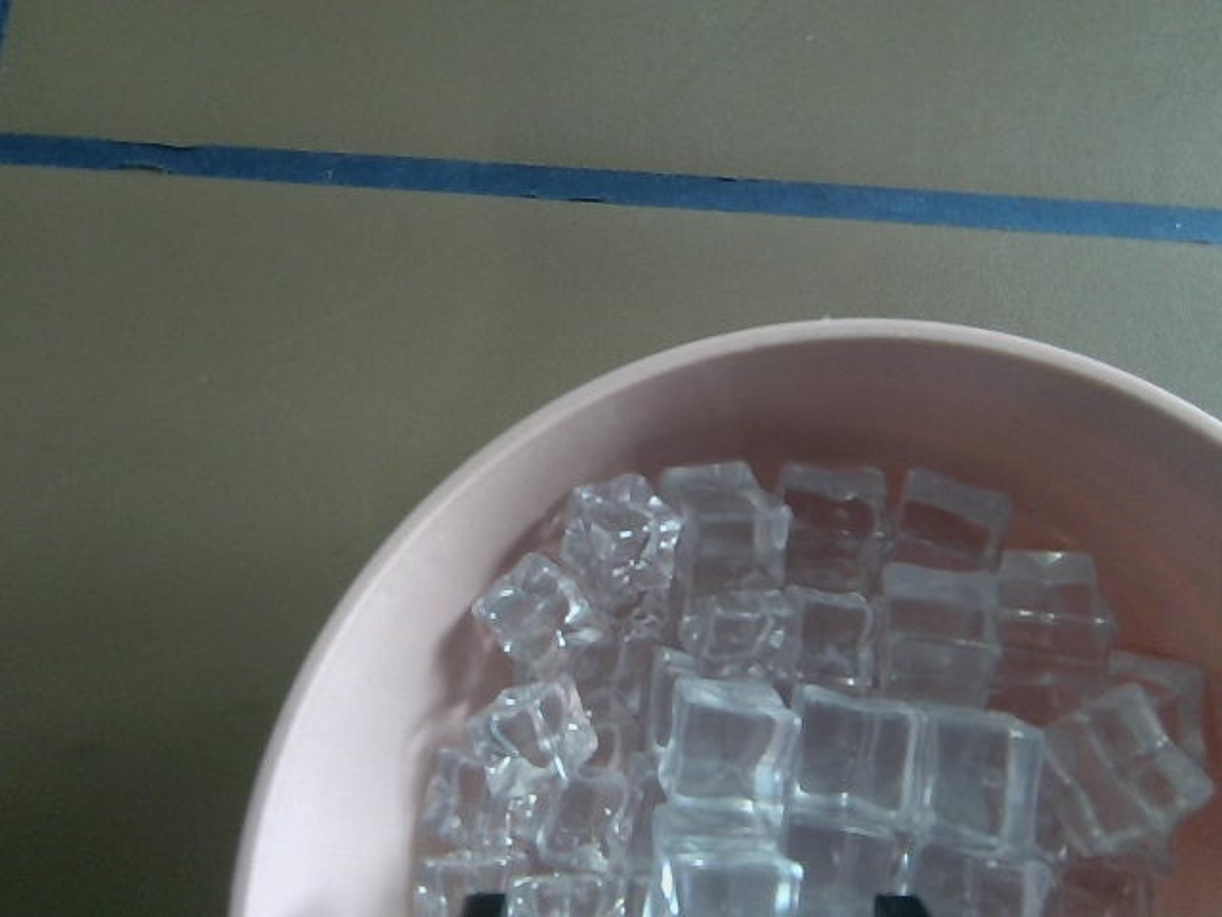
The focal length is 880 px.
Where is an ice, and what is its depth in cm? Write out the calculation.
Position in the image: (837, 530)
Edges: (831, 469), (831, 589)
Span in the image = 589 - 469 = 120 px
True span: about 2.7 cm
Depth = focal length * true span / span in the image = 880 * 2.7 / 120 = 19.8 cm
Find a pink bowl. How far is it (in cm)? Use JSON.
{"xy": [1110, 467], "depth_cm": 16.3}
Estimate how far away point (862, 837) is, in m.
0.17
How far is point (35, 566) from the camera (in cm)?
25.0
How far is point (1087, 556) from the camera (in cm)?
18.8
